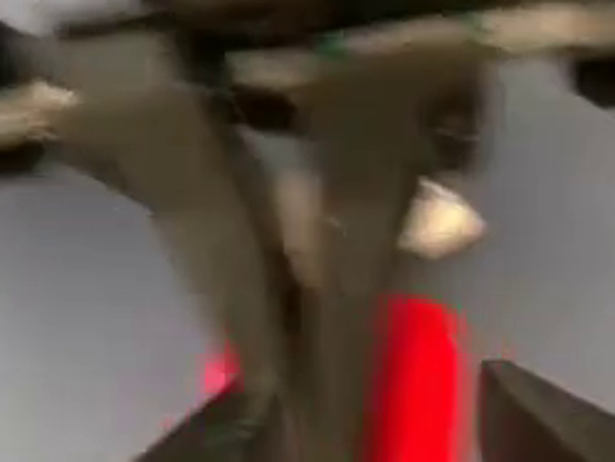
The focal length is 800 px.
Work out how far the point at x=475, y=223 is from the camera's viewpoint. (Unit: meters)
0.187
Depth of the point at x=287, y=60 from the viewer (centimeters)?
13.1
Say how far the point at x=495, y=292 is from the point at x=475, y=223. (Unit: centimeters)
1.8
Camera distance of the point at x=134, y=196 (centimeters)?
13.4
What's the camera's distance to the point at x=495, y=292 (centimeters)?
18.0
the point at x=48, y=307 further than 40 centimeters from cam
no
